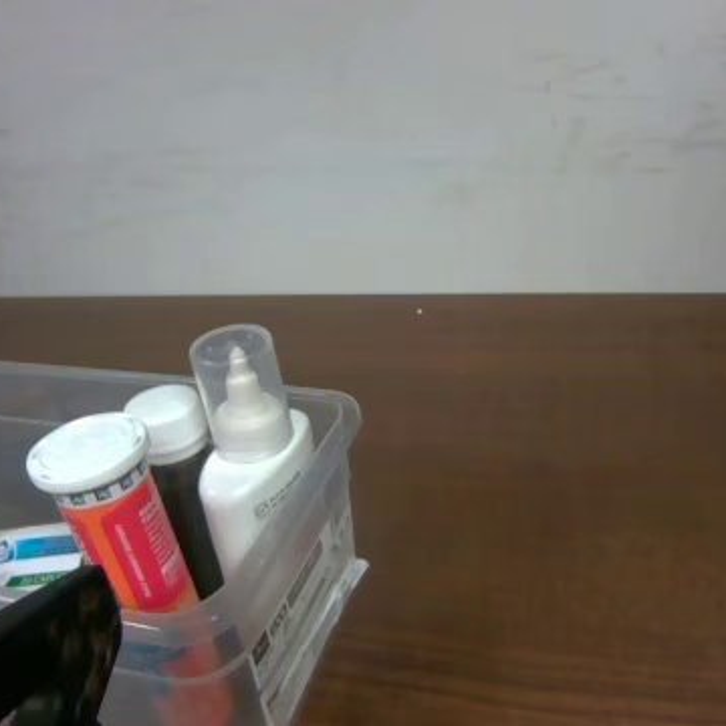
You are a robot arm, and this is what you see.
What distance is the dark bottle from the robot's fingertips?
~19.5 cm
